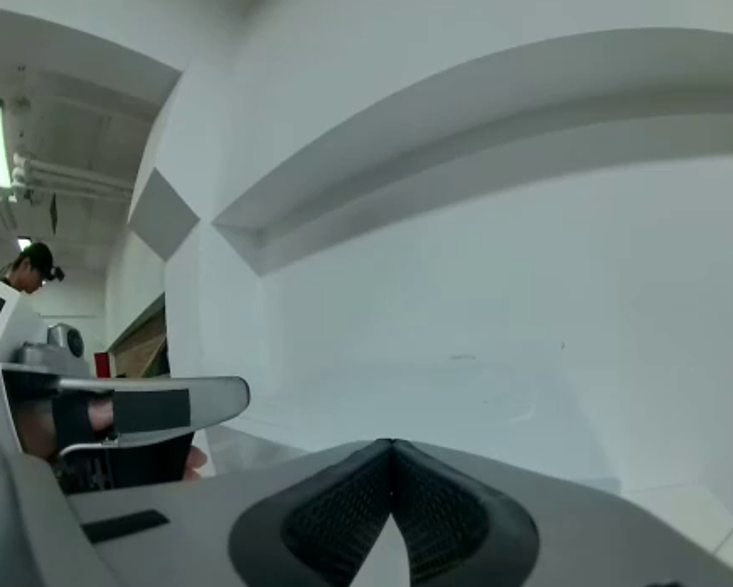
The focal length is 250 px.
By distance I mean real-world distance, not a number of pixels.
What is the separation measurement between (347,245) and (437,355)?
0.32 meters

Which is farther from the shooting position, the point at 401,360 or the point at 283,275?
the point at 283,275

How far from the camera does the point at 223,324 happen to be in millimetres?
662

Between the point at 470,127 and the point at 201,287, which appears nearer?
the point at 470,127

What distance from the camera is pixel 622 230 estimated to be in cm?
28.4

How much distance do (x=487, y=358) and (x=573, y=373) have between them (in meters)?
0.15

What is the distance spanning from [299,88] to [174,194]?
1.438 feet

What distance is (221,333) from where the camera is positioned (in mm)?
652

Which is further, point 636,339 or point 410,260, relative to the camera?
point 410,260

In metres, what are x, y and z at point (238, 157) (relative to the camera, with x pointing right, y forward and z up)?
(-0.343, 0.614, 0.359)

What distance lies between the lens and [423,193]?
49.1cm

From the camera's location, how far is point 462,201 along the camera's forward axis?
44.5 cm

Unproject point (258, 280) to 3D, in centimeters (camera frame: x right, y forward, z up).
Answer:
(-33.7, 77.9, 4.2)

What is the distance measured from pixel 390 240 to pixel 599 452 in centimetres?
55.6

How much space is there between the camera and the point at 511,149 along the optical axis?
1.300 ft

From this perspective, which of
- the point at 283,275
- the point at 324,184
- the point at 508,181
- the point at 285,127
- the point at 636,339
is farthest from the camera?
the point at 283,275

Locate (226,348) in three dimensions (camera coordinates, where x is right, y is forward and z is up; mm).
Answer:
(-384, 652, -143)

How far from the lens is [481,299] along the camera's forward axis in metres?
0.41

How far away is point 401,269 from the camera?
0.51 m

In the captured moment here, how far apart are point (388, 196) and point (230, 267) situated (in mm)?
495

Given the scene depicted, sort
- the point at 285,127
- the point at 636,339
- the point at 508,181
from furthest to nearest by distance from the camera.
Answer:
the point at 285,127
the point at 508,181
the point at 636,339

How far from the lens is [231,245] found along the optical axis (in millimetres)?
728

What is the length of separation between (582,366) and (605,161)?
1.165 feet
